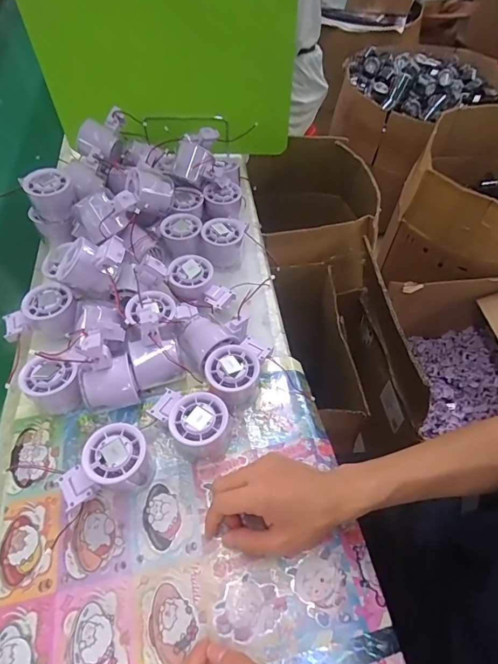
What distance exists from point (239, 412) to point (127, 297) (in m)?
0.204

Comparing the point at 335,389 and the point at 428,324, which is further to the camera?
the point at 428,324

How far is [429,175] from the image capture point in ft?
3.157

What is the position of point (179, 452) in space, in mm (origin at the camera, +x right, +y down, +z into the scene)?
(-74, 131, 442)

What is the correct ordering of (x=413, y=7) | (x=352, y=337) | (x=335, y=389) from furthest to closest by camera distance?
1. (x=413, y=7)
2. (x=352, y=337)
3. (x=335, y=389)

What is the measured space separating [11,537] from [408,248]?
105.6 cm

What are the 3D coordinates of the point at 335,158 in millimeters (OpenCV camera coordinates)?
(228, -454, 1083)

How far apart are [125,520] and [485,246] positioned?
3.143 feet

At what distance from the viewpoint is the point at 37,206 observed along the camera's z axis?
569 millimetres

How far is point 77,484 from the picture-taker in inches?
15.45

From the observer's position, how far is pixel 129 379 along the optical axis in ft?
1.475

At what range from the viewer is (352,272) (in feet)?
3.167

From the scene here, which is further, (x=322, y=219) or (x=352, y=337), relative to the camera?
(x=322, y=219)

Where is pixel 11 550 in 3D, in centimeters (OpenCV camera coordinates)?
(-22.3, 20.5, 38.8)

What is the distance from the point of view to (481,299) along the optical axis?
102.2cm

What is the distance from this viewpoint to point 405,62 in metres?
1.300

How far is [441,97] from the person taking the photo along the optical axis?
3.969ft

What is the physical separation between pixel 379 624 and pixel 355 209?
3.497ft

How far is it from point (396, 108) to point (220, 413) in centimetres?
123.2

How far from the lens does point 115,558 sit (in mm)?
383

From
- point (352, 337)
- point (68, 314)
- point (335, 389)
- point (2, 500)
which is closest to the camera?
point (2, 500)

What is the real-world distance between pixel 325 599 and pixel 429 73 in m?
1.450
